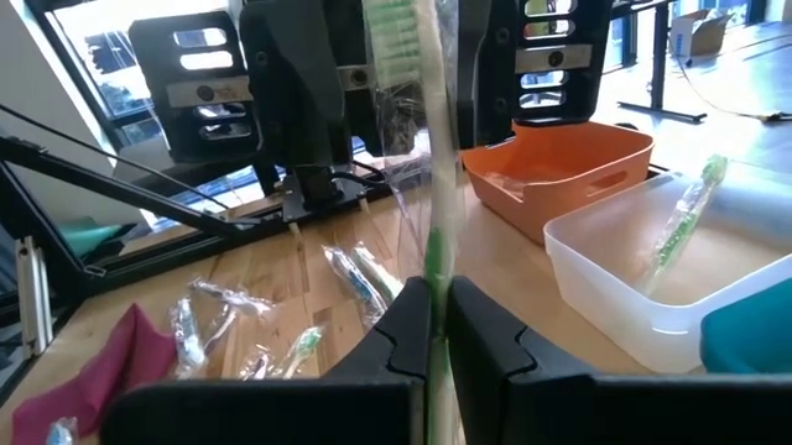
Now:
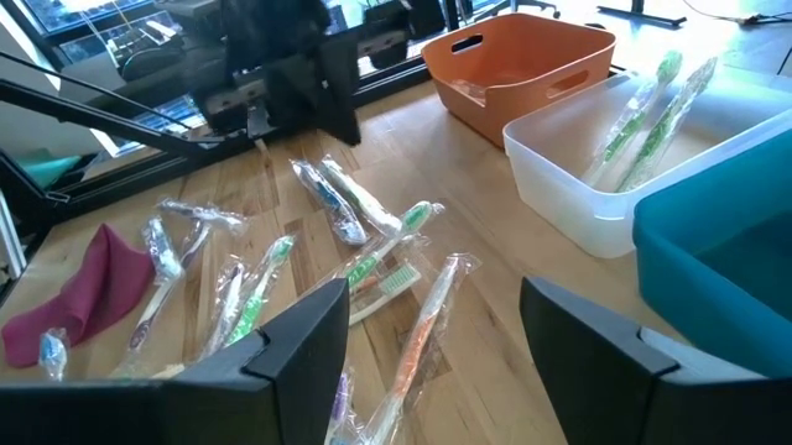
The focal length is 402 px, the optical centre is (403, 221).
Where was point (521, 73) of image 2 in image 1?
[555, 168]
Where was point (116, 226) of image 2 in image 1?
[146, 305]
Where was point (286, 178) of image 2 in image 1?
[317, 263]
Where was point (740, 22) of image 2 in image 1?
[762, 119]
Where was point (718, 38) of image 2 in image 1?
[742, 134]
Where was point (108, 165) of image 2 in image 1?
[146, 240]
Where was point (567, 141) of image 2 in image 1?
[610, 241]
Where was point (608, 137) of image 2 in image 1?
[659, 240]
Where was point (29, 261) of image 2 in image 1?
[55, 335]
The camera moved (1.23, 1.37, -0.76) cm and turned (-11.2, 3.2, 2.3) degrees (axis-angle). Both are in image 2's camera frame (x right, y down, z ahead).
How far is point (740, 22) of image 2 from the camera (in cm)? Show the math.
Same point in image 1: (762, 119)
Lens distortion: small
Corrected for the turn = (762, 119) rotated by (11.2, -3.2, -2.3) degrees = (742, 22)
Parallax in x = 742 − 740 = 2 px, too small to triangulate
Depth by eye ≈ 225.9 cm
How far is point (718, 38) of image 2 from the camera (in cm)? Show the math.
Same point in image 1: (742, 134)
Lens distortion: small
Corrected for the turn = (742, 134) rotated by (11.2, -3.2, -2.3) degrees = (720, 39)
Parallax in x = 720 − 718 = 2 px, too small to triangulate
Depth by eye ≈ 218.4 cm
